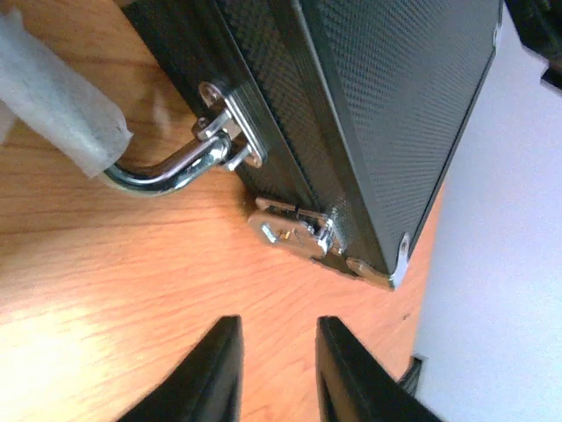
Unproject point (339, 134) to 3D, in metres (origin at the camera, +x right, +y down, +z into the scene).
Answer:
(0.017, -0.022, 0.097)

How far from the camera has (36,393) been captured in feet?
0.339

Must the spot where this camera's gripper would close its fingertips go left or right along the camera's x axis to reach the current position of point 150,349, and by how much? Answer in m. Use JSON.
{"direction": "left", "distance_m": 0.051}

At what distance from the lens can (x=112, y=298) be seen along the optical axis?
117 mm

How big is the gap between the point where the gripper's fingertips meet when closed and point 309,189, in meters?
0.055

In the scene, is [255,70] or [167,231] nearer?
[255,70]

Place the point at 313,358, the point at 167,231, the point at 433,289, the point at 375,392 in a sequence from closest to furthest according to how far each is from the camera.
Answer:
the point at 375,392 → the point at 167,231 → the point at 313,358 → the point at 433,289

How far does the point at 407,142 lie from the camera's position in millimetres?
138

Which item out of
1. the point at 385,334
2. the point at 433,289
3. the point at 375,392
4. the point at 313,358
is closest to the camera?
the point at 375,392

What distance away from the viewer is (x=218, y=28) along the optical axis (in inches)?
3.39

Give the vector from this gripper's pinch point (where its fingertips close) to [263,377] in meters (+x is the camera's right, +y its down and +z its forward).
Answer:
(-0.009, 0.063, 0.107)

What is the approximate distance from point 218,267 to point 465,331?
51.2 cm

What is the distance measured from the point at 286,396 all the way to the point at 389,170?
0.573 ft

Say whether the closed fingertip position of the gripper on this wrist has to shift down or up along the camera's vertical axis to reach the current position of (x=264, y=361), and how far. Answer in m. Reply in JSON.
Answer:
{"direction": "down", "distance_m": 0.053}

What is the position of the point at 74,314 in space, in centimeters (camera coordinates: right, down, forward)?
(-6.5, 3.2, 10.8)

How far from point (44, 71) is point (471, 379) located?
64.4 centimetres

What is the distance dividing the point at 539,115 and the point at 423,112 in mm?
415

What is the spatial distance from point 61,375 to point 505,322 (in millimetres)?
563

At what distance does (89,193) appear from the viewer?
0.105 meters

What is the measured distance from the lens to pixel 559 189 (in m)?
0.437

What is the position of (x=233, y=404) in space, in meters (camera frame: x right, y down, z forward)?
(-0.009, 0.037, 0.065)

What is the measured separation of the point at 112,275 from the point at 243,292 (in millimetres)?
71

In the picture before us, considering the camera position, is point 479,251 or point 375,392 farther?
point 479,251

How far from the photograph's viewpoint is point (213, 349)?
7.1 centimetres

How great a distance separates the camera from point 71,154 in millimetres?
88

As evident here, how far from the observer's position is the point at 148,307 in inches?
5.10

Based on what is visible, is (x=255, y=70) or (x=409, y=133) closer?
(x=255, y=70)
